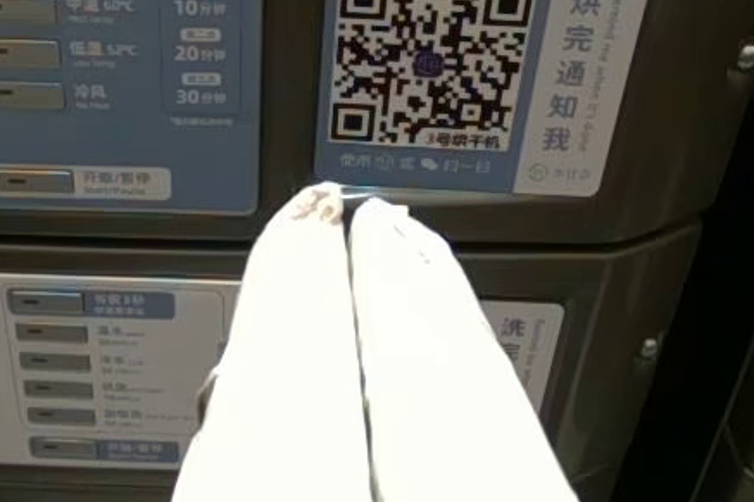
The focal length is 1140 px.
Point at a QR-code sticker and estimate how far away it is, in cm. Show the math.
Position in the image: (428, 26)
Edges: (337, 55), (523, 67)
Span in the image = √((523 - 337)² + (67 - 55)²) = 186 px
Actual span ≈ 6.1 cm
Distance from the camera = focal length · actual span / span in the image = 1140 · 6.1 / 186 = 37.4 cm
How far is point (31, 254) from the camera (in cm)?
41.7
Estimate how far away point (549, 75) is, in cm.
37.0
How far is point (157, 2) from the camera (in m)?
0.35
